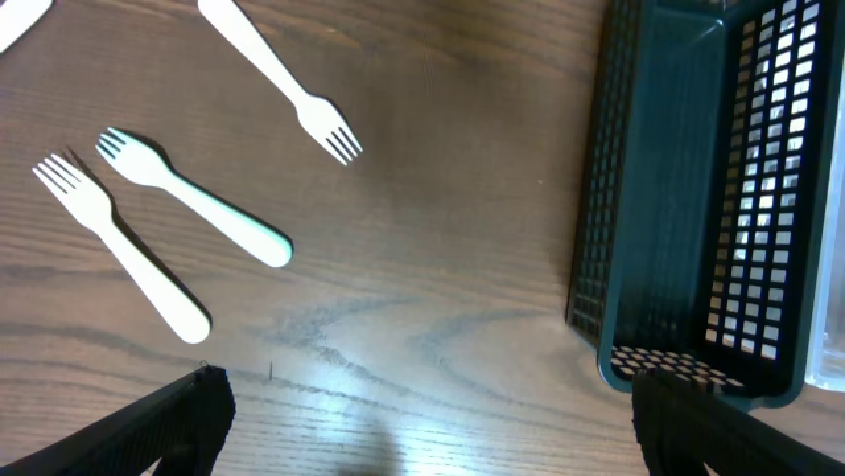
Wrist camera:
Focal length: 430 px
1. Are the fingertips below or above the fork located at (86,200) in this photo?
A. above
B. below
B.
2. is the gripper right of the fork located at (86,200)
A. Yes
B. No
A.
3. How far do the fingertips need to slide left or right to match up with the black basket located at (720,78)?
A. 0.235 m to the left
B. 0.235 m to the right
B.
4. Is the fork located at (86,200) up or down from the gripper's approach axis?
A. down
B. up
A.
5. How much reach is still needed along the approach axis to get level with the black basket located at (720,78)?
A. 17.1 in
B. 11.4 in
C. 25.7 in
B.
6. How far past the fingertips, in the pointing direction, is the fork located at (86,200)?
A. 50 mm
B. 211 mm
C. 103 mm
B.
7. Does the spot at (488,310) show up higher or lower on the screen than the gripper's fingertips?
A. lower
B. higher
B.
